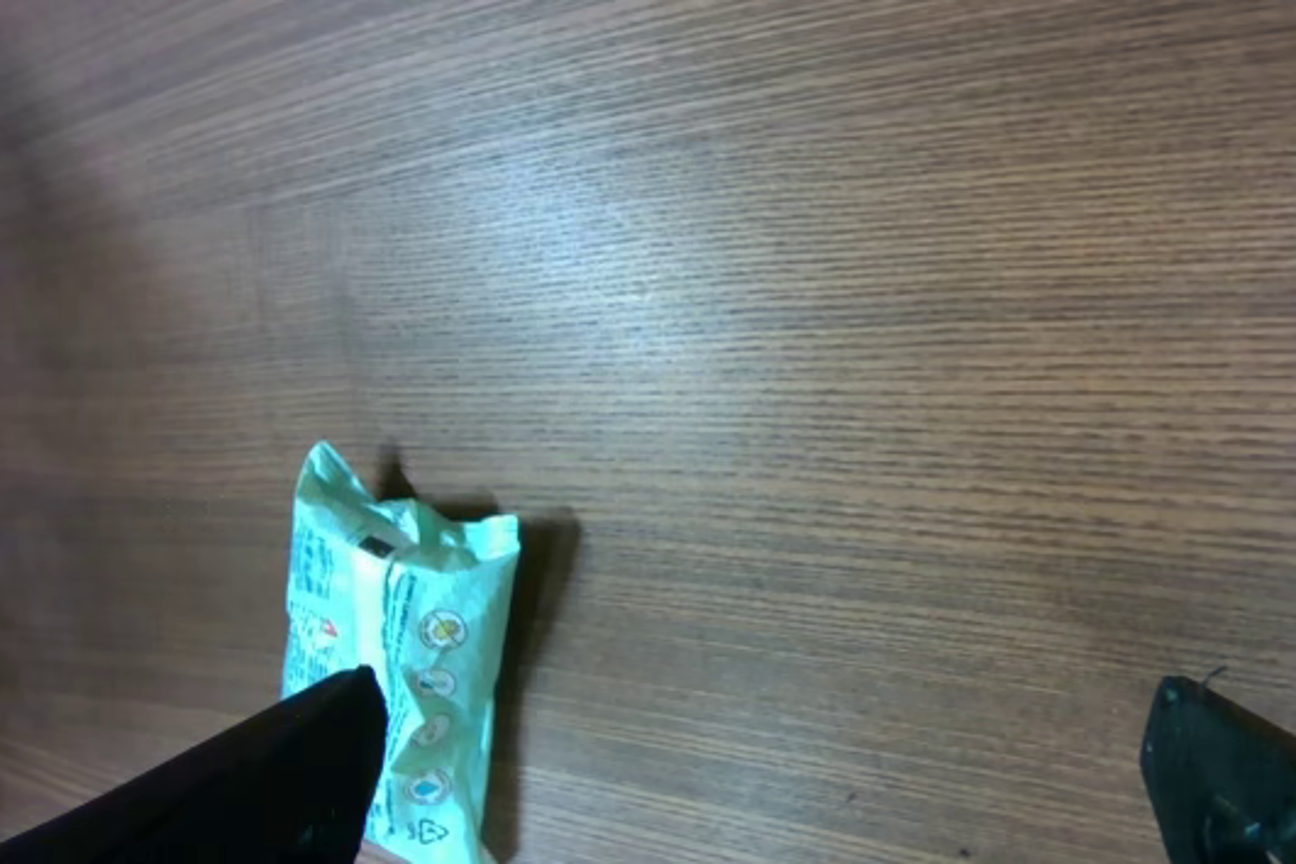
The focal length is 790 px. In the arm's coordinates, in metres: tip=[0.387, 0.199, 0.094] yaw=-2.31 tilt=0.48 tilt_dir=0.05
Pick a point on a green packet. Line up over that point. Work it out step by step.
Green packet: pixel (399, 574)
Where the gripper would land: (913, 530)
Offset right in the image: about -0.132 m
Offset up in the image: about -0.017 m
Image right, in the arm's axes = (cos(yaw), sin(yaw)) = (cos(-2.31), sin(-2.31)) = (-0.674, -0.739)
Image up, in the arm's axes = (-sin(yaw), cos(yaw)) = (0.739, -0.674)
Move = offset right * image right + offset up * image up = -0.132 * (-0.674, -0.739) + (-0.017) * (0.739, -0.674) = (0.076, 0.109) m
Target = tip + move = (0.387, 0.199) + (0.076, 0.109) = (0.463, 0.308) m
Length of the move = sqrt(0.076^2 + 0.109^2) = 0.133 m
Already lined up (within 0.02 m)? 0.133 >= 0.02, so no
